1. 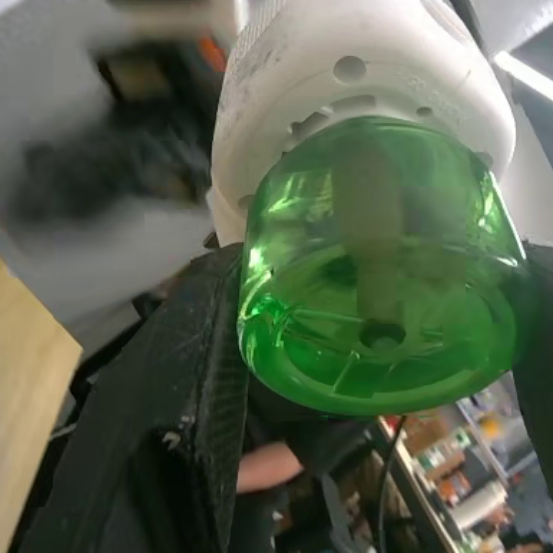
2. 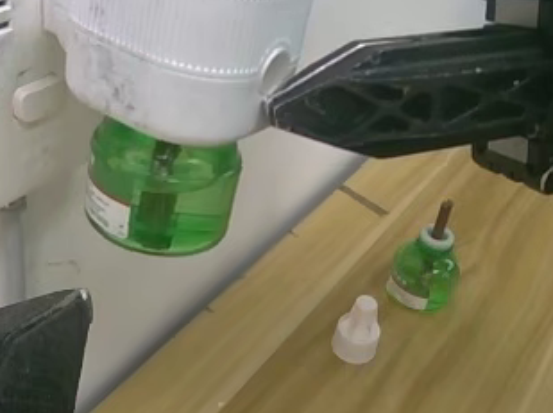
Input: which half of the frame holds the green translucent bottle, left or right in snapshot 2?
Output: left
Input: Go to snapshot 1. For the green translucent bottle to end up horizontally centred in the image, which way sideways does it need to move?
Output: left
